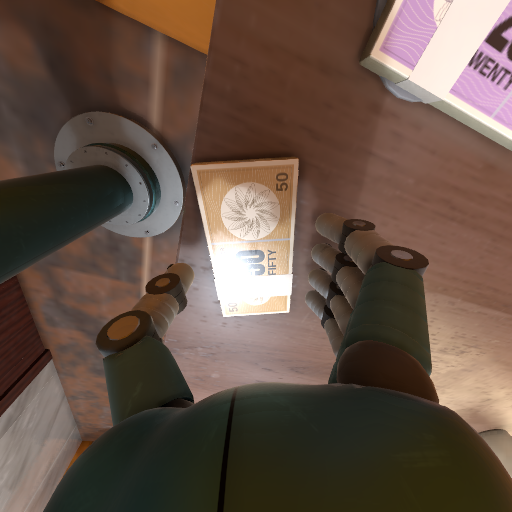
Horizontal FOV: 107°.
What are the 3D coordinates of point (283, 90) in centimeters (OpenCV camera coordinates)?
(1.6, -9.5, 10.8)

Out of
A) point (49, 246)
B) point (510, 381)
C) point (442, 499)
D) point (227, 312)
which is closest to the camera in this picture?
point (442, 499)

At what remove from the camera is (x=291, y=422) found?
1.10 inches

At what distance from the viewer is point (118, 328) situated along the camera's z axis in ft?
0.286

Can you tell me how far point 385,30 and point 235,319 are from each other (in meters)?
0.231

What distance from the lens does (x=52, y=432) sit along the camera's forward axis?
171.7 cm

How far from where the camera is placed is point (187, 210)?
14.2cm

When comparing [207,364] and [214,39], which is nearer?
[214,39]

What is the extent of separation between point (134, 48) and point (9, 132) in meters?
0.578

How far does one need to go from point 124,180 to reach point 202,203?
0.721 meters

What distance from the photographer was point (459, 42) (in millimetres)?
91

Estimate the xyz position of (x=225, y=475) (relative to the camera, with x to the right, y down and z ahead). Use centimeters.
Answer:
(-0.4, 2.7, 2.3)

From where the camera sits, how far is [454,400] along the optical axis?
0.354m

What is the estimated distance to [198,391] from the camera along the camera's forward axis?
295 millimetres

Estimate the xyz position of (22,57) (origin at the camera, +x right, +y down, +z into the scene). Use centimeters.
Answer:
(-74.6, -63.5, 59.7)

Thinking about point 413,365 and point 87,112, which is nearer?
point 413,365

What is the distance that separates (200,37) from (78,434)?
12.456ft

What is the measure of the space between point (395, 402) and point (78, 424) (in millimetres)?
3480

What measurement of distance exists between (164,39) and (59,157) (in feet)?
1.845

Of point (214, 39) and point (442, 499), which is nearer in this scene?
point (442, 499)

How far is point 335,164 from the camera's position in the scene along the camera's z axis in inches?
5.09

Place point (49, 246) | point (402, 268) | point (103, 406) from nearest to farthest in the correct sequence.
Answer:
1. point (402, 268)
2. point (49, 246)
3. point (103, 406)

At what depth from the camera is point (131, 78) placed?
0.633 m
